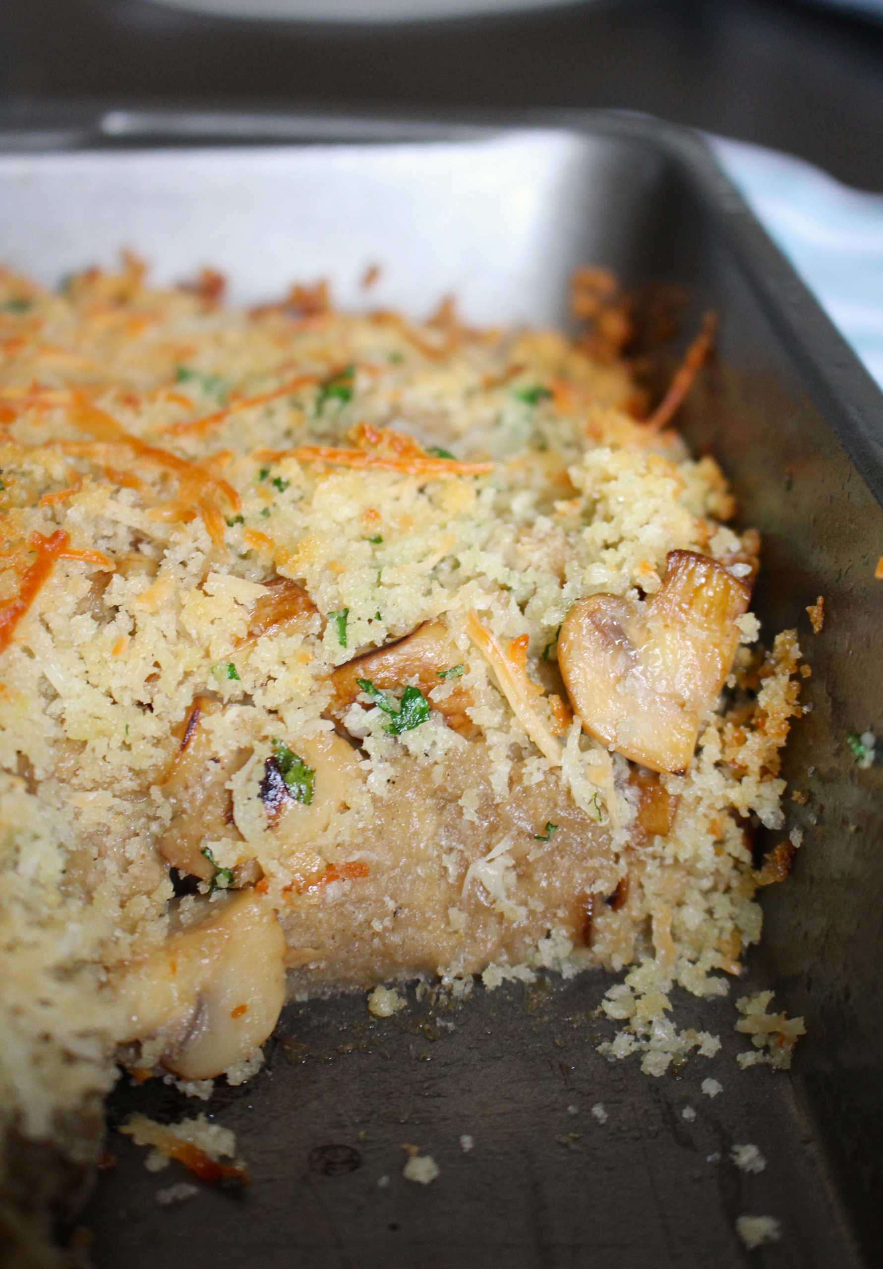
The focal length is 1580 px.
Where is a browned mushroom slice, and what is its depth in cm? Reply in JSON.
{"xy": [655, 660], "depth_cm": 23.3}
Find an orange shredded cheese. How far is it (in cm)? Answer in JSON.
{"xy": [378, 461], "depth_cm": 24.7}
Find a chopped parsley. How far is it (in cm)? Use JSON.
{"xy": [405, 710], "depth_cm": 22.7}
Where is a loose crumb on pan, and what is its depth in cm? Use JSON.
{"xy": [766, 1032], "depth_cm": 22.6}
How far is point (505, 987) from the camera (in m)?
0.235
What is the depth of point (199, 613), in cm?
22.5
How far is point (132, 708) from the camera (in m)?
0.225
